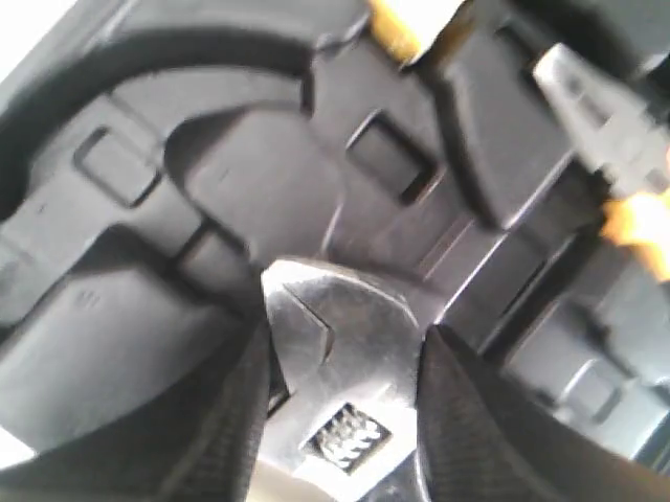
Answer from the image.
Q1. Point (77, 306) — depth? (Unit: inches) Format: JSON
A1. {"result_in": 5.2}

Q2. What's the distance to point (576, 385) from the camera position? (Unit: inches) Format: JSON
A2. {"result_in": 6.8}

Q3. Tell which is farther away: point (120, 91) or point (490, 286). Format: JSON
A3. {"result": "point (490, 286)"}

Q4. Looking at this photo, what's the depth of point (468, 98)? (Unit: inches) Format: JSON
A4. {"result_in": 6.1}

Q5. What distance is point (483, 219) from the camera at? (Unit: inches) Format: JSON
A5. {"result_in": 6.4}

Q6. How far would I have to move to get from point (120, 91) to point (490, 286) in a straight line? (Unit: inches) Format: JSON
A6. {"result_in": 5.2}

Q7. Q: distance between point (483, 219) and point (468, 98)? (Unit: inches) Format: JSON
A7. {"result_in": 1.5}

